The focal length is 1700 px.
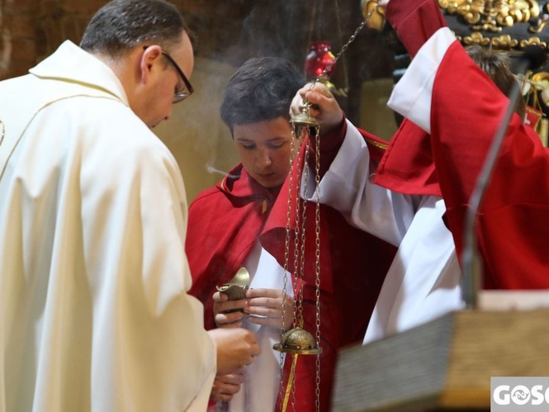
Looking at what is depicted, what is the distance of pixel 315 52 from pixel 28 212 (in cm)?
205

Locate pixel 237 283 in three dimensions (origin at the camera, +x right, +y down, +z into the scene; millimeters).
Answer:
(-130, 272, 5970)

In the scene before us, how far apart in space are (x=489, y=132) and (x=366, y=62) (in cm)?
453

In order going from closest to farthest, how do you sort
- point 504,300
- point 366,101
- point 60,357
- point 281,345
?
point 504,300 < point 60,357 < point 281,345 < point 366,101

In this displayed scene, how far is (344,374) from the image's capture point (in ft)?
7.30

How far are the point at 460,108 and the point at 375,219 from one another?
3.86 feet

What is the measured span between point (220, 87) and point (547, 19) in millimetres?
1676

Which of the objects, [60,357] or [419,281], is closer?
[60,357]

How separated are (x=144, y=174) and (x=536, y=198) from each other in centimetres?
109

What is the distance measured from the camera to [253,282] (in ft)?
20.3

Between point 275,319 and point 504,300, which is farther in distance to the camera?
point 275,319

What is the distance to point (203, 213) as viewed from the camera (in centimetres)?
680

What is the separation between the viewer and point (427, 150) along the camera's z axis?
17.8 ft

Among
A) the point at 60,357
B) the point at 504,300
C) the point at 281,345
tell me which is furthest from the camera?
the point at 281,345

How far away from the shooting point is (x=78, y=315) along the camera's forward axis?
175 inches

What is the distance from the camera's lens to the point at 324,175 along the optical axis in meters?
5.73

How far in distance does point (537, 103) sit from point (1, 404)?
4641 mm

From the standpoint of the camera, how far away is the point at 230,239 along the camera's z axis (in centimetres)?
645

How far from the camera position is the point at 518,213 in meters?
4.67

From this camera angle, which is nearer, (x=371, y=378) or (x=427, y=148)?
(x=371, y=378)

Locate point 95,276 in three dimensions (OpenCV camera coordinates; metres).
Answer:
(-0.46, 0.18, 4.38)

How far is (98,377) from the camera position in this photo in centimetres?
428

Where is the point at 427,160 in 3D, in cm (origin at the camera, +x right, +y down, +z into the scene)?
(49, -14, 540)
